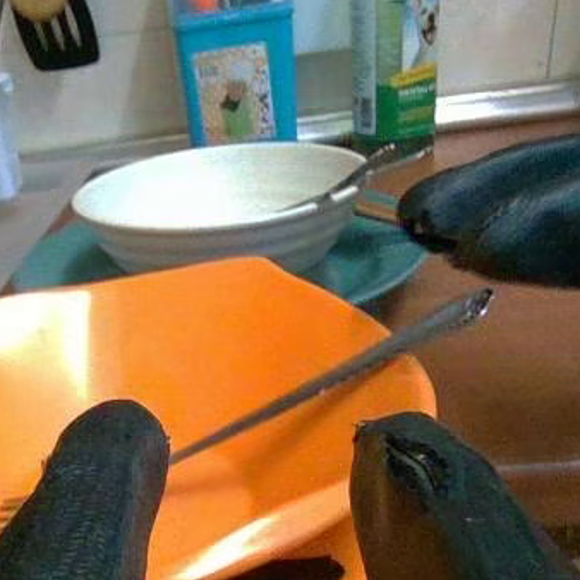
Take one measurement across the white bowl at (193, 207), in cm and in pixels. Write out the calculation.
True size ≈ 14.5 cm
Endpoints: (72, 207), (352, 207)
Size in the image = 352 - 72 = 280 px
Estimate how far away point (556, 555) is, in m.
0.067
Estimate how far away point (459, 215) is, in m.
0.194
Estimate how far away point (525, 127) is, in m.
0.682
